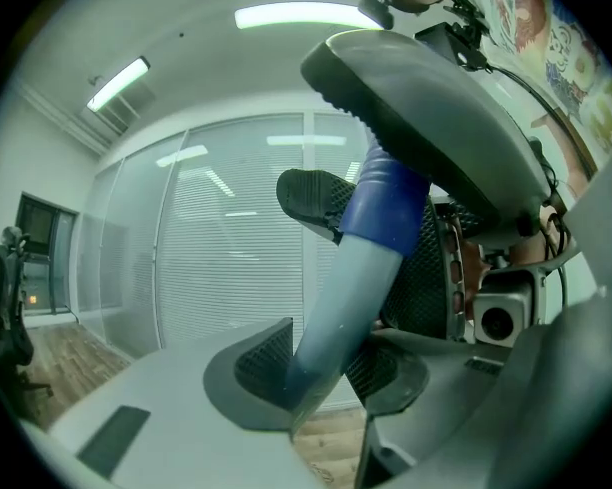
point <191, 301>-point <308, 110> closer to camera:
point <191, 301>
point <247, 138> camera distance (m):
1.082
point <245, 226> distance from point <191, 301> (m):
0.671
camera range to point <245, 226> (m):
0.968
